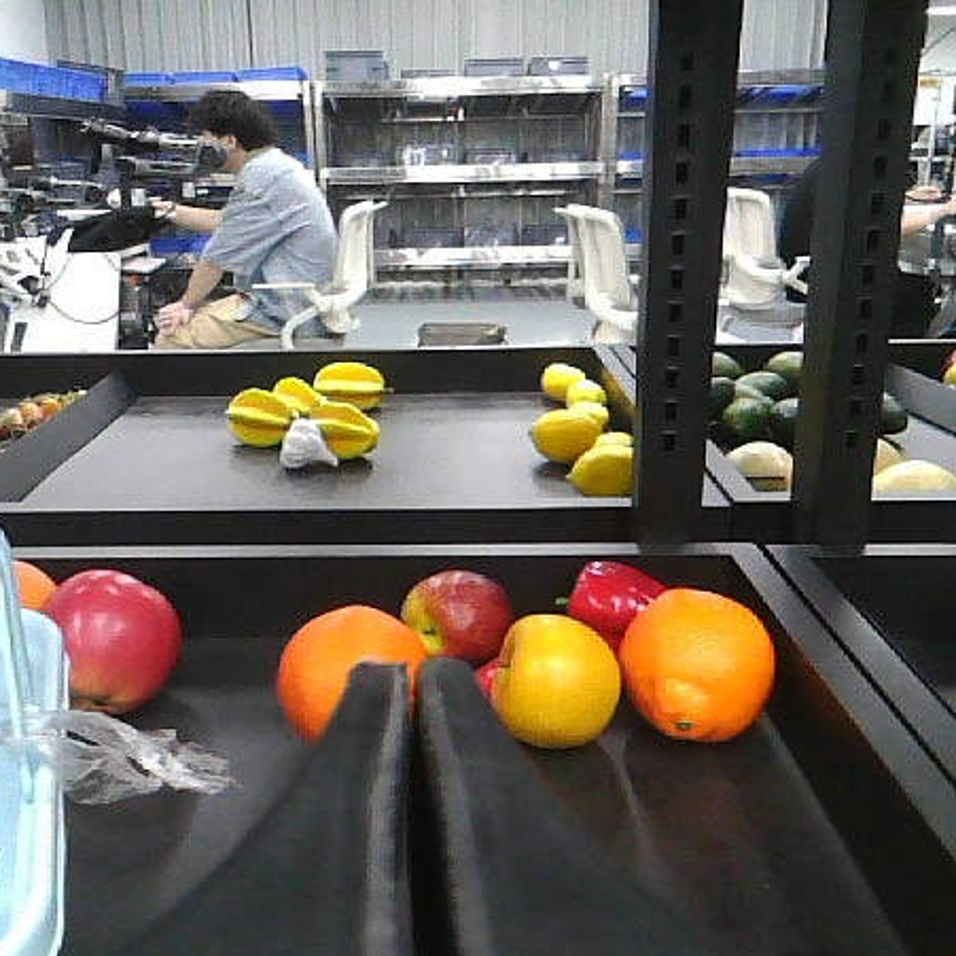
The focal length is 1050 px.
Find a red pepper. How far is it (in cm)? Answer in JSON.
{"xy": [615, 600], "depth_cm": 74.4}
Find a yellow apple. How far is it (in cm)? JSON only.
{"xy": [560, 679], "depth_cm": 63.5}
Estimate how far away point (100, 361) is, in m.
1.58
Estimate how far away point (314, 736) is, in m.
0.63
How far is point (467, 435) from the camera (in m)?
1.37
